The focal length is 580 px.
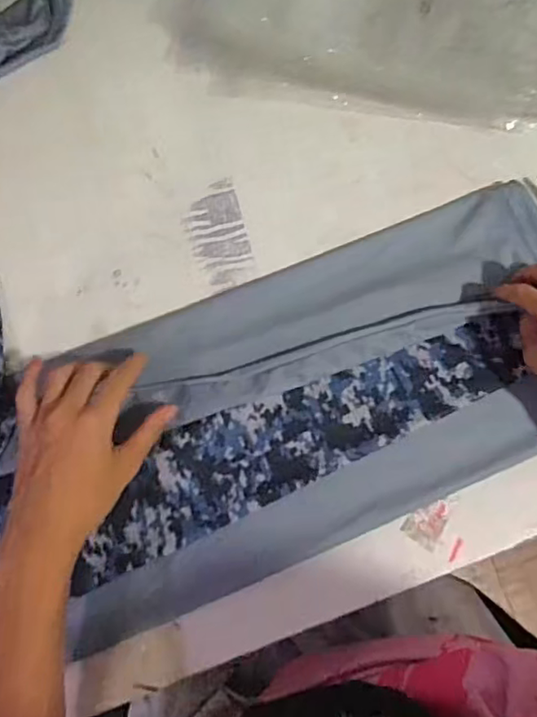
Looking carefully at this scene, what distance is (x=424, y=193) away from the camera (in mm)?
549

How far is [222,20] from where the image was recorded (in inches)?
21.62

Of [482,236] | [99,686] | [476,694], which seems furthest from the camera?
[482,236]

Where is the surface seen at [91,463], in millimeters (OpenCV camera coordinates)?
(-121, 69, 408)

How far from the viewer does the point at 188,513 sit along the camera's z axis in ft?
1.578

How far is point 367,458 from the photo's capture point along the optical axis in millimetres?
479

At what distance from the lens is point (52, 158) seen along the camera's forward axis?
0.579 m

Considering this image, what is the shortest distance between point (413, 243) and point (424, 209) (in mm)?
44

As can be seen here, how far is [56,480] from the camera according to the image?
0.397m

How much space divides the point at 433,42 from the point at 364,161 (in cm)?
14.4

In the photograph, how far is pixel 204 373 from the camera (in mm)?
495

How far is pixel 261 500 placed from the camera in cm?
47.1

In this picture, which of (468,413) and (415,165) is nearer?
(468,413)

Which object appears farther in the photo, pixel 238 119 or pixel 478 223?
pixel 238 119

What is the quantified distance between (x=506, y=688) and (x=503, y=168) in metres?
0.431

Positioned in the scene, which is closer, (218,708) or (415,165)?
(218,708)

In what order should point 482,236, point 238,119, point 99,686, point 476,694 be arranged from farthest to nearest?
point 238,119, point 482,236, point 99,686, point 476,694

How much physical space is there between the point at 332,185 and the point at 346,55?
0.465ft

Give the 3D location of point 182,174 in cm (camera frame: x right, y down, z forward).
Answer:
(-8.7, -18.8, 56.5)

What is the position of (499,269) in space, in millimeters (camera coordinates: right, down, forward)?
(204, -80, 505)

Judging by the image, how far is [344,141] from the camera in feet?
1.837

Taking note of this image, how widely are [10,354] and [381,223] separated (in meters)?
0.361

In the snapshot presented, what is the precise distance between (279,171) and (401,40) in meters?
0.188
